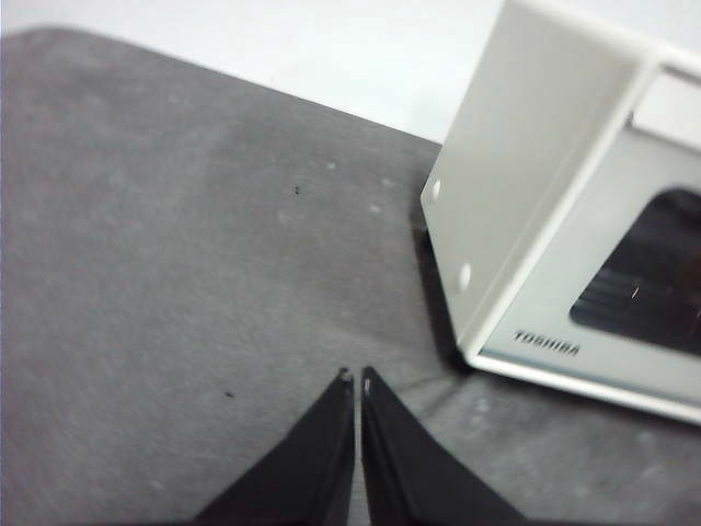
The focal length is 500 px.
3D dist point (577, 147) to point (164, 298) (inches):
9.1
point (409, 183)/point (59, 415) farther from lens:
point (409, 183)
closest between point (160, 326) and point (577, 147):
point (577, 147)
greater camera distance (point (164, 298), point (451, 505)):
point (164, 298)
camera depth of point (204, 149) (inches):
18.2
